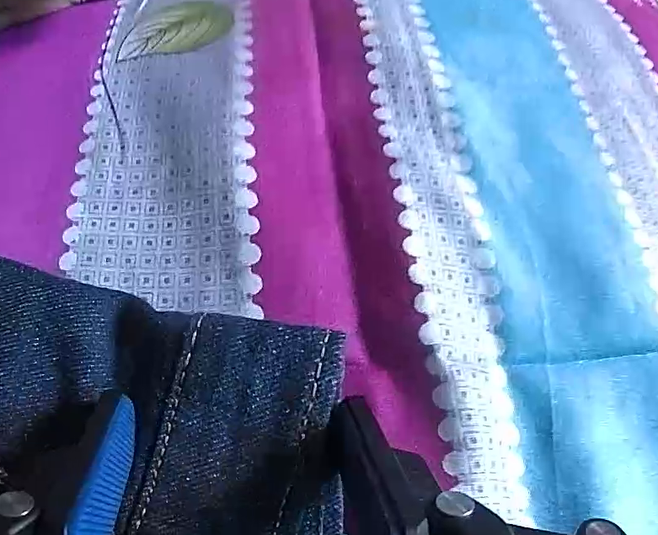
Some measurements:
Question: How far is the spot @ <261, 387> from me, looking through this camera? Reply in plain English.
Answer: Looks like 0.113 metres.

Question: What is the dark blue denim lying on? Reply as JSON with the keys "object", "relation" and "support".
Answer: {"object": "dark blue denim", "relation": "on", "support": "striped cloth"}

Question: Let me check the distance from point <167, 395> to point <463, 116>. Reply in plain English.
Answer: They're about 0.141 metres apart.

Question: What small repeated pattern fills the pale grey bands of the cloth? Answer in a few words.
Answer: small squares in a grid

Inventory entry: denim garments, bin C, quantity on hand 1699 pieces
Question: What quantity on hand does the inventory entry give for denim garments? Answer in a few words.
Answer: 1699 pieces

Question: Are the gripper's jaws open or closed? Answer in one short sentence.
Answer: The gripper's jaws are open, with a visible gap between them.

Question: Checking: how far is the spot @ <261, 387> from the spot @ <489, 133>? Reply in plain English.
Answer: Roughly 0.126 metres in a straight line.

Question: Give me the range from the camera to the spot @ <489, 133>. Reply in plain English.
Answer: The depth is 0.180 metres.

